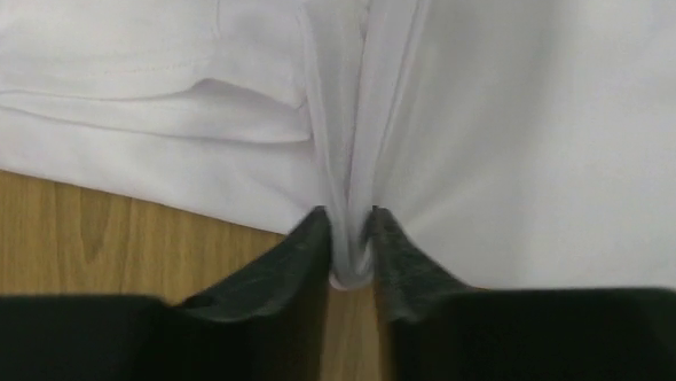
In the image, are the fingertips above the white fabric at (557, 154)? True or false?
False

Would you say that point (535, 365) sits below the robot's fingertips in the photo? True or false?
True

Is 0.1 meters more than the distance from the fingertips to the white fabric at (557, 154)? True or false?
True

